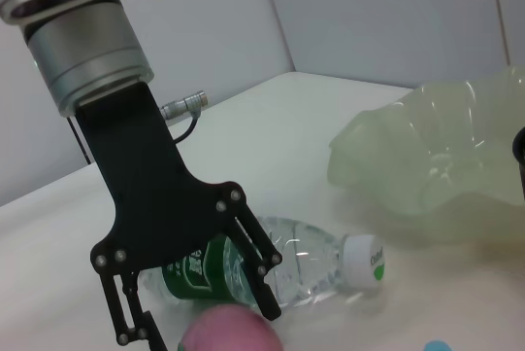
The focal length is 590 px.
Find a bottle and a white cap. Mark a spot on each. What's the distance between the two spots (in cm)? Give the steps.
Bottle: at (321, 263), depth ≈ 37.8 cm
White cap: at (362, 254), depth ≈ 36.0 cm
Offset in the image plane ≈ 2.4 cm
Depth offset = 37.8 - 36.0 = 1.8 cm
Straight-line distance = √(offset in the image plane² + depth offset²) = √(2.4² + 1.8²) = 3.0 cm
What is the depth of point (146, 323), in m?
0.311
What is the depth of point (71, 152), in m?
0.870
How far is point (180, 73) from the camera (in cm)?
88.8
